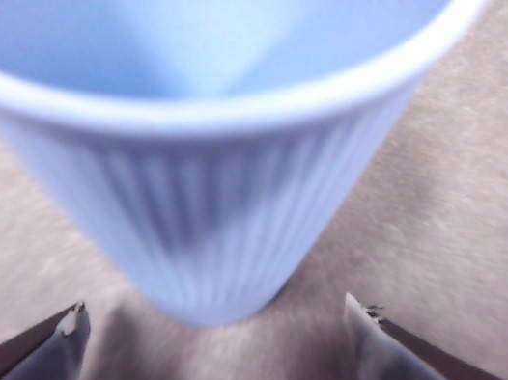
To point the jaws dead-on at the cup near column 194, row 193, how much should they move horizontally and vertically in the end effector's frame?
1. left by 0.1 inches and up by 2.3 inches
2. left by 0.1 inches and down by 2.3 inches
1
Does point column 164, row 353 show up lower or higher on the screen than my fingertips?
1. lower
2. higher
1
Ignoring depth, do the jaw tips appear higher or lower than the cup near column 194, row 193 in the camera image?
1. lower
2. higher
1
